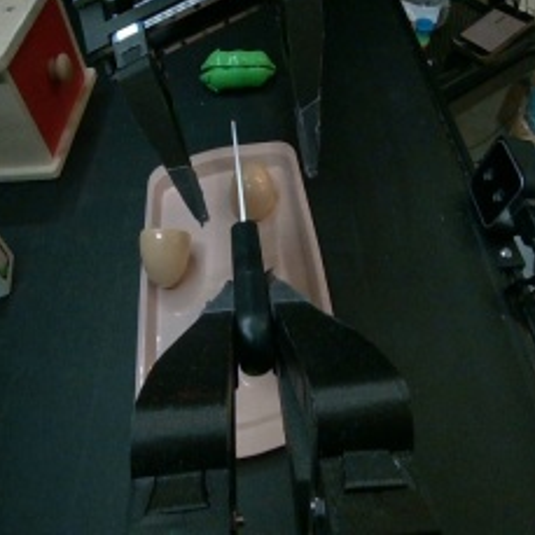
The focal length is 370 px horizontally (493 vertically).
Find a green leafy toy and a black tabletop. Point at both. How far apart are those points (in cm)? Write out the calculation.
Green leafy toy: pixel (237, 66), depth ≈ 40.8 cm
Black tabletop: pixel (388, 218), depth ≈ 31.5 cm
Gap in the image plane ≈ 18.6 cm
Depth gap = 40.8 - 31.5 = 9.3 cm
Distance = √(gap in the image plane² + depth gap²) = √(18.6² + 9.3²) = 20.8 cm
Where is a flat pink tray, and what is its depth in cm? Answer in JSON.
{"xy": [190, 288], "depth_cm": 30.6}
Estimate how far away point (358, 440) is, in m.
0.072
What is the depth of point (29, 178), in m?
0.398
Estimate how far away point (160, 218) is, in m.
0.342
